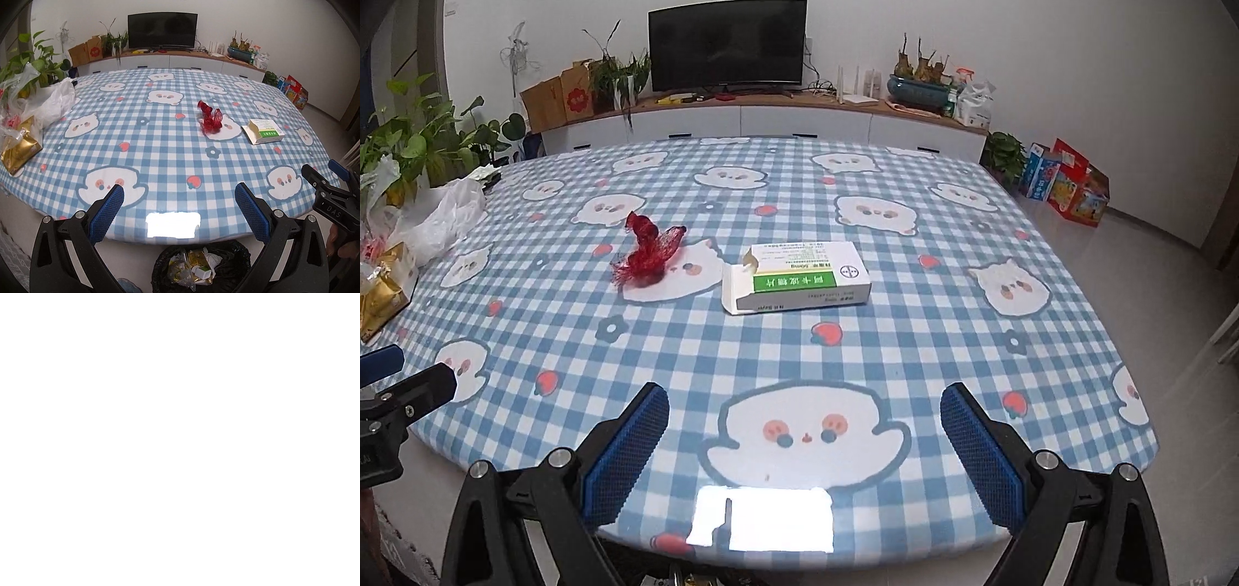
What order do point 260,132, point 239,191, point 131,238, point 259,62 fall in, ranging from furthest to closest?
1. point 259,62
2. point 260,132
3. point 131,238
4. point 239,191

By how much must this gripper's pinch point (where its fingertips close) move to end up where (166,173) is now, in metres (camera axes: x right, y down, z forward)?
(-0.020, 0.007, 0.092)

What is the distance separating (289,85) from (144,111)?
2.253m

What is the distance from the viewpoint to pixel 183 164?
23.6cm

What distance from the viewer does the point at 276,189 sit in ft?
0.686

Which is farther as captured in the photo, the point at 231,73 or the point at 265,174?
the point at 231,73

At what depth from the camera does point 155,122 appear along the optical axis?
0.299 meters

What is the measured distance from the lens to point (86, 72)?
3.948 ft

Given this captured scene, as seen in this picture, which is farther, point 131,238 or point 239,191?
point 131,238

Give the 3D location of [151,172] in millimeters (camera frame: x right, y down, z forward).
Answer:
(-44, 40, 222)

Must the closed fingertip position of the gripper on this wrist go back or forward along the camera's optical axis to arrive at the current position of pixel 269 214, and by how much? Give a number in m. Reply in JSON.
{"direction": "back", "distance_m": 0.066}

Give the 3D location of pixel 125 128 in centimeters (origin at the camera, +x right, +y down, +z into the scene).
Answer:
(-11.4, -4.2, 28.2)

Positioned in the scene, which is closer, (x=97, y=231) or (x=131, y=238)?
(x=97, y=231)

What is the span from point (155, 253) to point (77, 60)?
185.4 cm

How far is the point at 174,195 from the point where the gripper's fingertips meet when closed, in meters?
0.079

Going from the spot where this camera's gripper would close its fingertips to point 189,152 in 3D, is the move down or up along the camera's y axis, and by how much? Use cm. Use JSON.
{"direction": "up", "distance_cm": 2.7}

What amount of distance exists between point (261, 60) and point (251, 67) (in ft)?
0.580

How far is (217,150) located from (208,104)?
166 millimetres

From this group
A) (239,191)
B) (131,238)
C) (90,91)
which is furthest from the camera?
(90,91)

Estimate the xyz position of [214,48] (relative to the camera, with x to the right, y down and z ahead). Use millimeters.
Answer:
(416, -1166, 1271)

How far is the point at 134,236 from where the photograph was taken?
15.5cm

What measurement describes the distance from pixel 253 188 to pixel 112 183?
23.9 cm

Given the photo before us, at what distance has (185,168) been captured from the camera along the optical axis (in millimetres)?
231

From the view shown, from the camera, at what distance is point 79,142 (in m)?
0.249

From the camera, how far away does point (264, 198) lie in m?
0.199

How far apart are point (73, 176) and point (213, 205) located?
0.249 meters

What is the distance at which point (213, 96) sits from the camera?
0.395m
